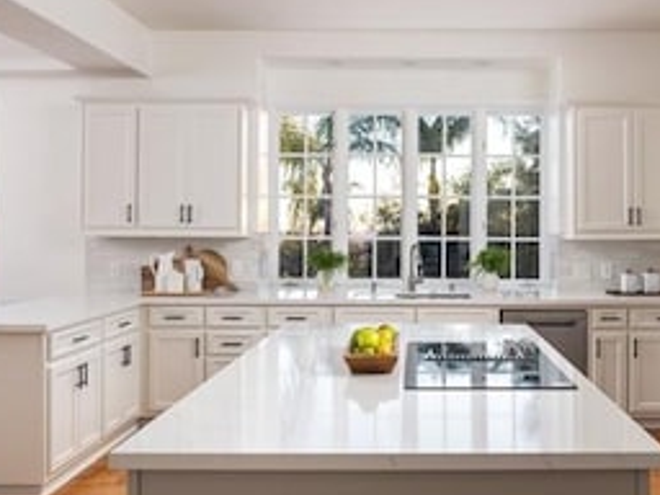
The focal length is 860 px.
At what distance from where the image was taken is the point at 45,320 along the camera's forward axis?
14.7 feet

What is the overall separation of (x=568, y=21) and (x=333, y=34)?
1.68m

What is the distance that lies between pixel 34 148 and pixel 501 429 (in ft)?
17.5

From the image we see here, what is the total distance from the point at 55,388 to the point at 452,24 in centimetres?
345

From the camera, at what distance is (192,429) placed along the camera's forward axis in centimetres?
204

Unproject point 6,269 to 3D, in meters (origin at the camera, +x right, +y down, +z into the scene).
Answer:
(-2.34, 0.15, 6.56)

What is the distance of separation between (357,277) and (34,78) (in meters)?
2.77

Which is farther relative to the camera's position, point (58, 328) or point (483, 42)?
point (483, 42)

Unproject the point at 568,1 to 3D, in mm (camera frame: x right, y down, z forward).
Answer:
(1489, -1534, 5166)

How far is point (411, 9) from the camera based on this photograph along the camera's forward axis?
5.47m

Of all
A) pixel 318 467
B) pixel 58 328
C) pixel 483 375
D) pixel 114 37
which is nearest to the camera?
pixel 318 467

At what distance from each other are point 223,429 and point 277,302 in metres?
3.67

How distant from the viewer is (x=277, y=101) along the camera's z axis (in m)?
6.53

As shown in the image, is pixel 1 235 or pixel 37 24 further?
pixel 1 235

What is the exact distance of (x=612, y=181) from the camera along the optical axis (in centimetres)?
581

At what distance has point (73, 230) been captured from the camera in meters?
6.48

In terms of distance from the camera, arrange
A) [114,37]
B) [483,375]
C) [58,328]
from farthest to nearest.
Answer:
[114,37] → [58,328] → [483,375]

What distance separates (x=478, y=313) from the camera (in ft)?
18.1

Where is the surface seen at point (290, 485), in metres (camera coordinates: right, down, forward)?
(-0.08, 0.51, 1.86)

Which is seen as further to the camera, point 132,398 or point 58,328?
point 132,398

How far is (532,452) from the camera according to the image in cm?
178

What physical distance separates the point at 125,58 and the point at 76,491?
9.07 ft

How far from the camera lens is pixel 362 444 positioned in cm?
187
